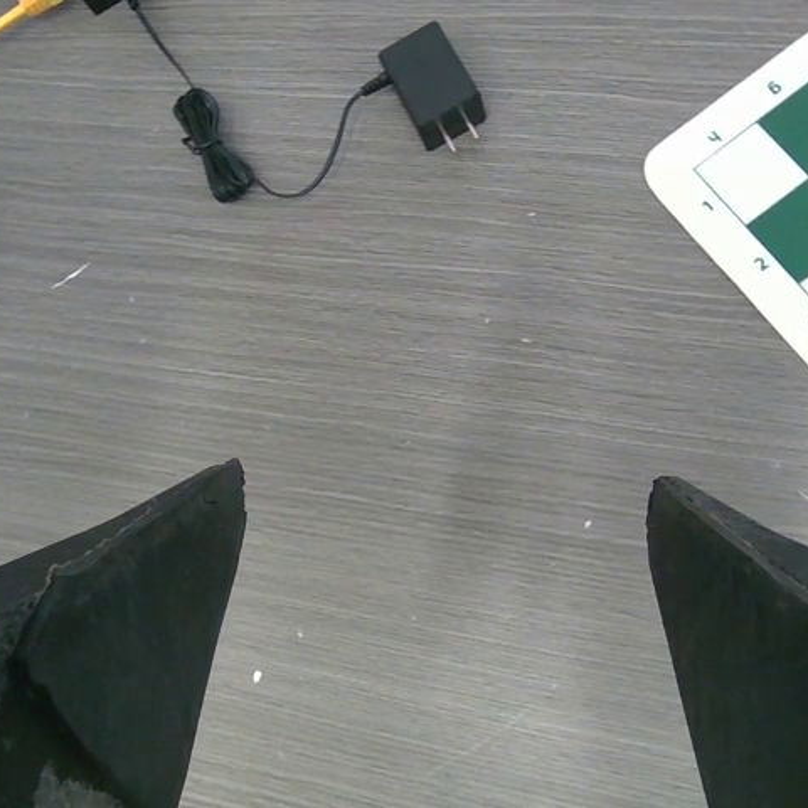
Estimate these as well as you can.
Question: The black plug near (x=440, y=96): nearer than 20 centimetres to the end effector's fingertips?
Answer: No.

